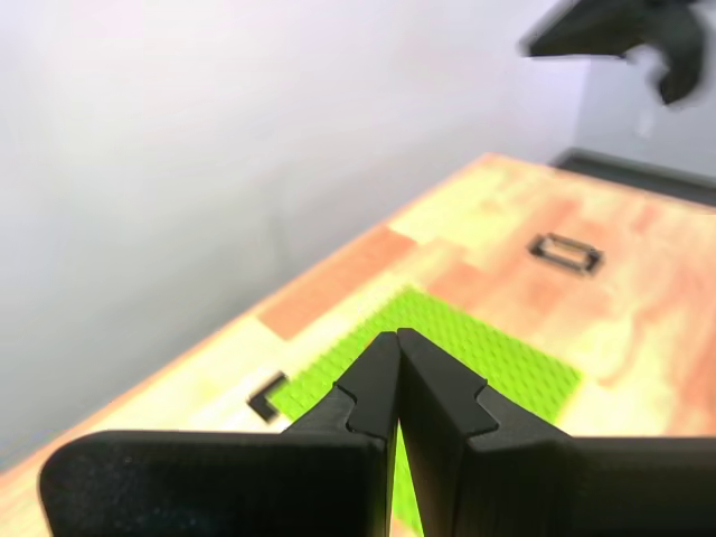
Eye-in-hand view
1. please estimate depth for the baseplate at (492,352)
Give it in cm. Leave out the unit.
51.6
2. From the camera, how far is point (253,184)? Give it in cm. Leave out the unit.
116.0
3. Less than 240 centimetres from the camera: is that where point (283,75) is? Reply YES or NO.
YES
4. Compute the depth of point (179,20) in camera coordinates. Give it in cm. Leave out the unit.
88.1
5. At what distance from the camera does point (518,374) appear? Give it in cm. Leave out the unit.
48.8
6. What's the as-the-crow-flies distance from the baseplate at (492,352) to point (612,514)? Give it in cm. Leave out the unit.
50.6
